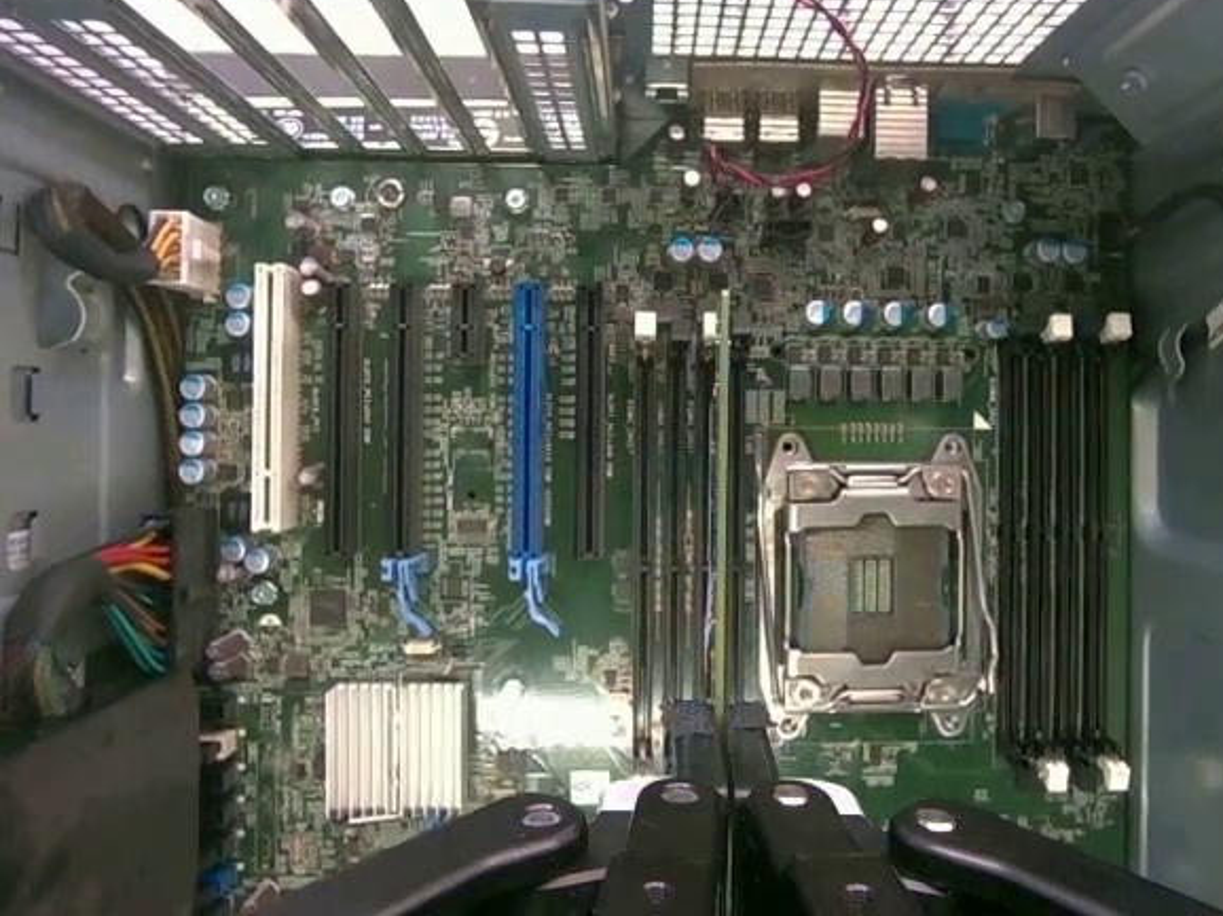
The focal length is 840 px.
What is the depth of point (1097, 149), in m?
0.29
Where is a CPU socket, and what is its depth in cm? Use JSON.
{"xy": [877, 618], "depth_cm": 28.3}
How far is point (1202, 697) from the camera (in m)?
0.26
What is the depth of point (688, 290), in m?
0.28
